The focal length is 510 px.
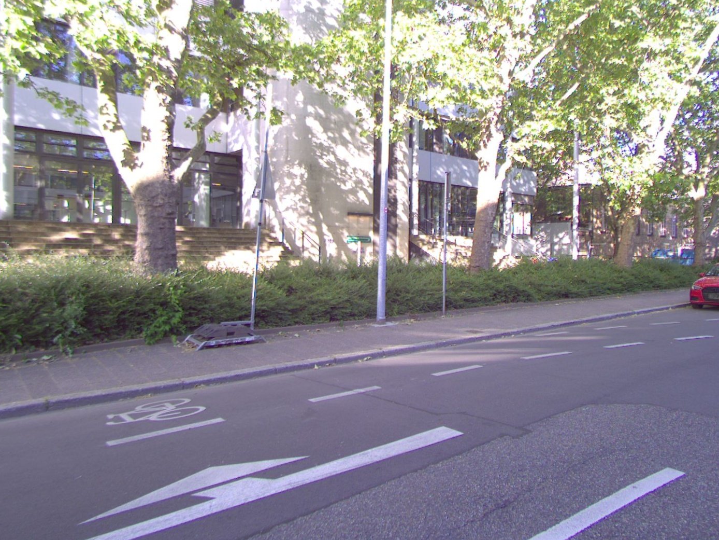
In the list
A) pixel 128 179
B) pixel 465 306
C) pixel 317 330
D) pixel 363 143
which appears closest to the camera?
pixel 128 179

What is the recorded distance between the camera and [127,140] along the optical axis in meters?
8.78

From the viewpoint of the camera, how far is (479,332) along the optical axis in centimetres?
996

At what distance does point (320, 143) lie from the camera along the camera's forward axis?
63.3ft

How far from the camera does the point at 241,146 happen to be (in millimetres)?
21023

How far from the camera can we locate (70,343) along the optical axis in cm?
724

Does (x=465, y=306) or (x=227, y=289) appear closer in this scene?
(x=227, y=289)

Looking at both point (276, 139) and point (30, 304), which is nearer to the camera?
point (30, 304)

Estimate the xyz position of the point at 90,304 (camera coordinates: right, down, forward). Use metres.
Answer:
(-3.84, 0.48, 7.46)

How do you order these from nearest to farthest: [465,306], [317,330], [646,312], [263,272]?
1. [317,330]
2. [263,272]
3. [465,306]
4. [646,312]

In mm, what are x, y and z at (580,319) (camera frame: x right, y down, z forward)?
(5225, 1123, 12059)

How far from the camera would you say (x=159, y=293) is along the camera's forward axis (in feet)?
26.4

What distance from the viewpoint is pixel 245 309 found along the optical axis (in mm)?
8952

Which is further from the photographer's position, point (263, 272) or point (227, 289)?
point (263, 272)

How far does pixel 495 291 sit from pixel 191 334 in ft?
26.8

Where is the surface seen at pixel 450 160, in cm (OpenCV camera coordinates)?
(556, -641, 3098)

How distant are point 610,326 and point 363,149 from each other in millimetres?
12205

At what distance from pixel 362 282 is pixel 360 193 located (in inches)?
383

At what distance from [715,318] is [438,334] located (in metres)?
7.84

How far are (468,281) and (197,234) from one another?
8976 millimetres

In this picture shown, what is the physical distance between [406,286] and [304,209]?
8.09 meters

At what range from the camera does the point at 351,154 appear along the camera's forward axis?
20.2 m

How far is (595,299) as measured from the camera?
52.7ft
